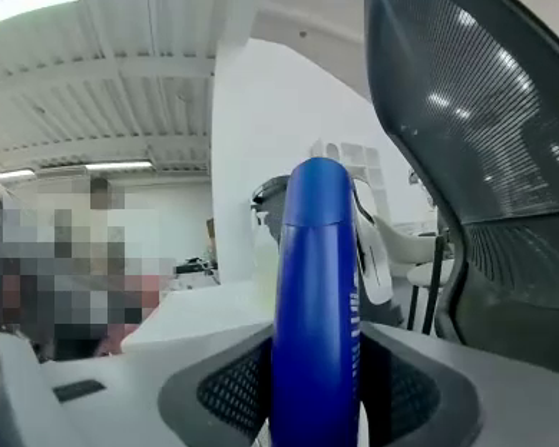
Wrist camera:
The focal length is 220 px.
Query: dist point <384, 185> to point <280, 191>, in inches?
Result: Approx. 81.9in.
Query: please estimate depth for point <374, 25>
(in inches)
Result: Approx. 8.1in.
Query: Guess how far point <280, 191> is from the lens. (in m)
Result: Approx. 1.201m.
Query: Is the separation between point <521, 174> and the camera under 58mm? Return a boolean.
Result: False
